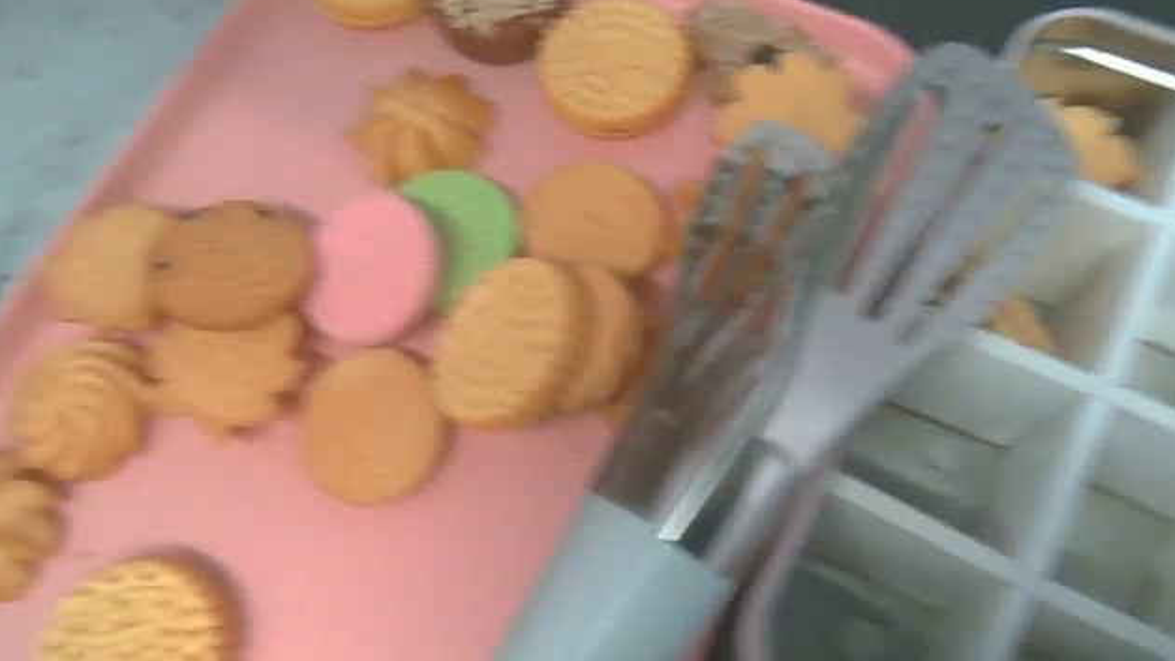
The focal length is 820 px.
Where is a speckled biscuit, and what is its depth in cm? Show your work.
Location: (233, 252)
Endpoints: (152, 265), (314, 265)
Size in the image = 314 - 152 = 162 px
True size ≈ 4.2 cm
Depth = focal length × true size / size in the image = 820 × 4.2 / 162 = 21.3 cm
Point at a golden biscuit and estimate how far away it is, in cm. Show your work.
Location: (372, 425)
Endpoints: (302, 454), (434, 405)
Size in the image = √((434 - 302)² + (454 - 405)²) = 141 px
True size ≈ 3.7 cm
Depth = focal length × true size / size in the image = 820 × 3.7 / 141 = 21.5 cm
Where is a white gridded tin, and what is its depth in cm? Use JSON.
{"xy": [1083, 631], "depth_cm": 16.3}
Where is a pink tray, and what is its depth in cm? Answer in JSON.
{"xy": [381, 588], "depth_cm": 21.1}
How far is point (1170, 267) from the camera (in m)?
0.190
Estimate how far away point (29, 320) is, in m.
0.235
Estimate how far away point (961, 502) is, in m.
0.210
